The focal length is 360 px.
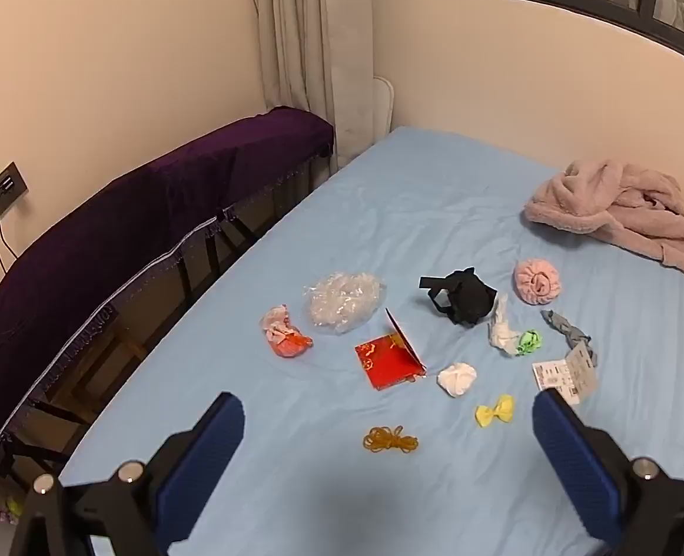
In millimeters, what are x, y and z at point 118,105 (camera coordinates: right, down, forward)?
(-641, -480, 782)

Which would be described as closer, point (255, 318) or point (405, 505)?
point (405, 505)

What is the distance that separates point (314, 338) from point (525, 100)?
2.843 ft

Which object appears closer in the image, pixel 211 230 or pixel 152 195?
pixel 152 195

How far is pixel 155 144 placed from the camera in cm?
94.2

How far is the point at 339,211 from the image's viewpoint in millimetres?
845

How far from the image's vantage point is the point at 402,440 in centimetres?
47.5

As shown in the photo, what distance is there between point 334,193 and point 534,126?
24.40 inches

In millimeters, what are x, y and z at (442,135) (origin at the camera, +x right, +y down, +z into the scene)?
(311, -458, 1058)

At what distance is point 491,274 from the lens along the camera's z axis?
663mm

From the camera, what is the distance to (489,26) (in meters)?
0.763

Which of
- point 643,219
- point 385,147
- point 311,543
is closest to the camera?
point 311,543

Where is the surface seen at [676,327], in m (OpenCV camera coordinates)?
(0.693, 0.096, 0.506)

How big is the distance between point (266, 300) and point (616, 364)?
0.669m

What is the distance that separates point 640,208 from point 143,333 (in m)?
1.566

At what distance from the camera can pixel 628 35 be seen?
1.735ft

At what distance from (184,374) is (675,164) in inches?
50.94

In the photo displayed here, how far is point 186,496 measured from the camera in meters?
0.078

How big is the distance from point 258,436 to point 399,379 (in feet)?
0.794

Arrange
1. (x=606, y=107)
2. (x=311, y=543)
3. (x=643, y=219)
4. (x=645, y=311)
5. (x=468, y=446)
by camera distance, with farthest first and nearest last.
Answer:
(x=606, y=107) > (x=643, y=219) > (x=645, y=311) > (x=468, y=446) > (x=311, y=543)

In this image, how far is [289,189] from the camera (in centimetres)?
139.6

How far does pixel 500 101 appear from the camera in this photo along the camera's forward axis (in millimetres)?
901

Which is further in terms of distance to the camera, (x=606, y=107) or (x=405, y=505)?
(x=606, y=107)
